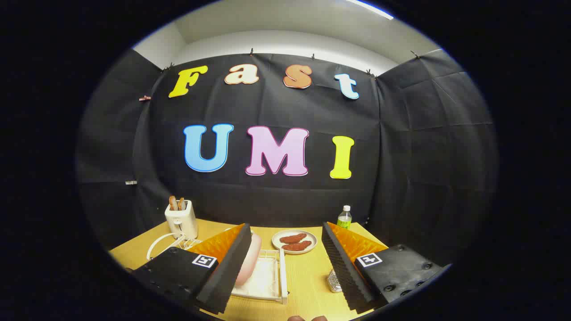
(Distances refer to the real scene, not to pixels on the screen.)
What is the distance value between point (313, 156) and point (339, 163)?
0.605 ft

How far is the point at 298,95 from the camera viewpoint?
32.92 inches

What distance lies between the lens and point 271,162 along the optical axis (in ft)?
2.641

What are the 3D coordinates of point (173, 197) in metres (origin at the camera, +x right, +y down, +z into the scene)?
(-0.523, 0.163, 0.495)

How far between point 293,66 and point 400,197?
1301 millimetres

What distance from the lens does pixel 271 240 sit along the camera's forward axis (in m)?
0.576

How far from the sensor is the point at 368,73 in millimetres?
923

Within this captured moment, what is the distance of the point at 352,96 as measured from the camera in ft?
2.947

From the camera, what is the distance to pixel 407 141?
2.487 feet

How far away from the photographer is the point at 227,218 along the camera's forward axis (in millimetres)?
753

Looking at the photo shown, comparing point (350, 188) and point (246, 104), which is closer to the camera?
point (246, 104)

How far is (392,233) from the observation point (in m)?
0.742

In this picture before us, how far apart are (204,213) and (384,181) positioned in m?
1.251

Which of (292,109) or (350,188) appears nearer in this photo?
(292,109)

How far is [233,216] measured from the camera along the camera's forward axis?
0.760m

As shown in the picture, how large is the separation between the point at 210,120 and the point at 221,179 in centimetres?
41.0

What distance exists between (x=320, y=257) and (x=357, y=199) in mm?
618

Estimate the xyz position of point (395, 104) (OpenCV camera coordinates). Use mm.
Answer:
(840, -568, 826)

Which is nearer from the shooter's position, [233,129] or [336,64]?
[233,129]

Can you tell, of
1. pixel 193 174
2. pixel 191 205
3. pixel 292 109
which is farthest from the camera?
pixel 292 109

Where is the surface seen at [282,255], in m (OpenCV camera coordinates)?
(-0.017, 0.275, 0.323)

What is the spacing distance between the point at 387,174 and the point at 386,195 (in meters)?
0.181

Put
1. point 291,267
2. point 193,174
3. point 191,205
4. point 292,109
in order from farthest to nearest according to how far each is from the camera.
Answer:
point 292,109 → point 193,174 → point 191,205 → point 291,267
